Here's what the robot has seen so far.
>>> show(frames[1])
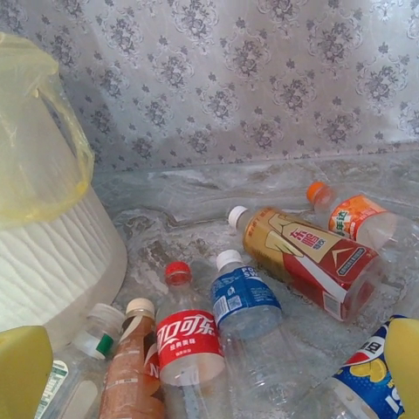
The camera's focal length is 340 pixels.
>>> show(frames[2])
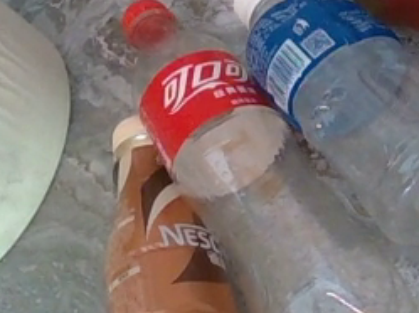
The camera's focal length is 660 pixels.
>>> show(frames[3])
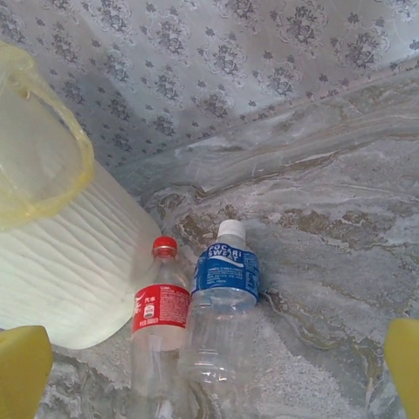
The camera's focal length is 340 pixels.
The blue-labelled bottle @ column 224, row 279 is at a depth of 31 centimetres.
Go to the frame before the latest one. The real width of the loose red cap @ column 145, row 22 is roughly 3 centimetres.
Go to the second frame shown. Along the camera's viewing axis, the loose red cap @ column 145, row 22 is 39 centimetres out.
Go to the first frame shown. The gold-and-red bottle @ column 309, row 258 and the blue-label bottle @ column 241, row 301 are 8 centimetres apart.
